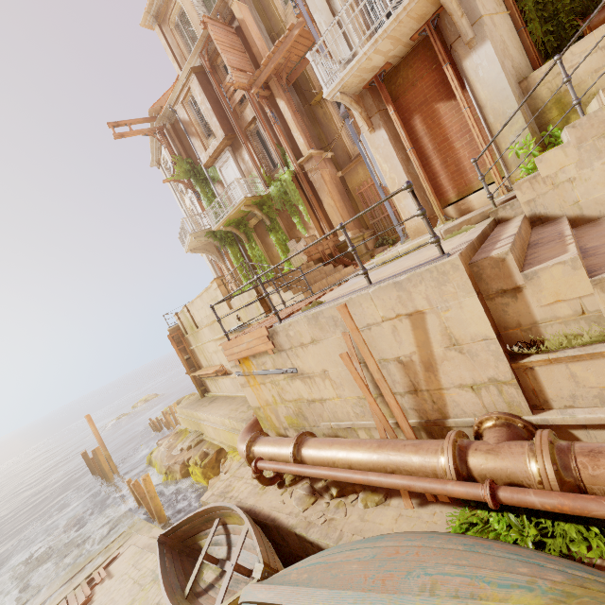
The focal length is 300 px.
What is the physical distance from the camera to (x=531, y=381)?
3.43 meters

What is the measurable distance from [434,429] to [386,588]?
6.58ft

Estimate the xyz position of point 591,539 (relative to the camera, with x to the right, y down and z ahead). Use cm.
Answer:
(293, 241, 307)

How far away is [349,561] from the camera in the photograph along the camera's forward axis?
3.38m

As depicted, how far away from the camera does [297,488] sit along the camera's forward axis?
21.1 ft

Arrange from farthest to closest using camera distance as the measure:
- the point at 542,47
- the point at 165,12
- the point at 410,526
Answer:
1. the point at 165,12
2. the point at 542,47
3. the point at 410,526

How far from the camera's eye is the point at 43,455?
61656 millimetres

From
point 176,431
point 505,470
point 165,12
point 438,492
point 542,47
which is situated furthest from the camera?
point 176,431

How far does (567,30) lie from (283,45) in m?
10.2

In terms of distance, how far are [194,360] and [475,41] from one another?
19577mm

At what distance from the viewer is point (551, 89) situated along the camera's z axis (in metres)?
6.25

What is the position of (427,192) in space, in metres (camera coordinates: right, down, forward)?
(3.39, -2.98, 8.19)

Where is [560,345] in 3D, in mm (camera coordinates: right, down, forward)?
(2726, 455, 3201)

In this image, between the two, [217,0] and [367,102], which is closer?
[367,102]

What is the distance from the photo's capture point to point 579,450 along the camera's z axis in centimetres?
284

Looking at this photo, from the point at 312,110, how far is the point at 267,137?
2.78 meters

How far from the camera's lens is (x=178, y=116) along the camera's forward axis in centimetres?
1891

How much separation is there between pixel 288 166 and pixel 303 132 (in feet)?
5.61

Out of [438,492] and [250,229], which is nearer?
[438,492]

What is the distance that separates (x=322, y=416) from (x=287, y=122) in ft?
45.9

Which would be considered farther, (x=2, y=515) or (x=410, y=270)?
(x=2, y=515)

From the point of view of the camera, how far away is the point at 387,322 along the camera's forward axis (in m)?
4.16

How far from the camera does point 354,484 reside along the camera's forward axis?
17.9ft
